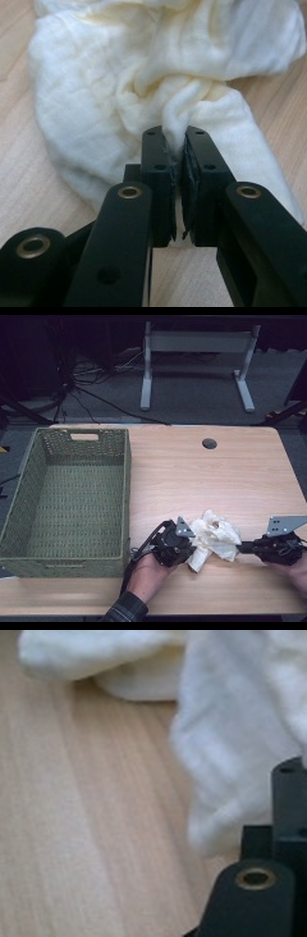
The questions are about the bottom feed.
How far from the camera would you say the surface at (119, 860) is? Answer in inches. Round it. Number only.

6

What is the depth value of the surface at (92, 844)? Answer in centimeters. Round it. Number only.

16

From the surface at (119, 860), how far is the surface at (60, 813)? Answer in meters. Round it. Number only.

0.03

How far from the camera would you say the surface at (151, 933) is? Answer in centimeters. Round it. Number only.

14

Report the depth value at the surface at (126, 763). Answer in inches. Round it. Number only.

7

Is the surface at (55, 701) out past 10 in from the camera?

no

